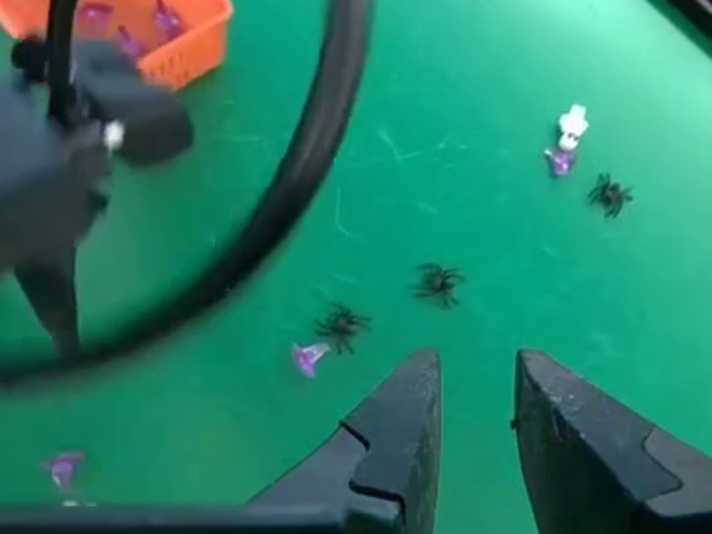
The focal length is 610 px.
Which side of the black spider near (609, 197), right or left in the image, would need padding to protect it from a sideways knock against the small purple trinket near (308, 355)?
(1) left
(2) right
(1) left
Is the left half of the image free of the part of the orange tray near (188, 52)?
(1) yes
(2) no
(2) no
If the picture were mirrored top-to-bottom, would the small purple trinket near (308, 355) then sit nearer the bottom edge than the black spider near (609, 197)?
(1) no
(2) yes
(1) no
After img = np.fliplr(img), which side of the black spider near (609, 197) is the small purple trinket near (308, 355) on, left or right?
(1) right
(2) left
(1) right
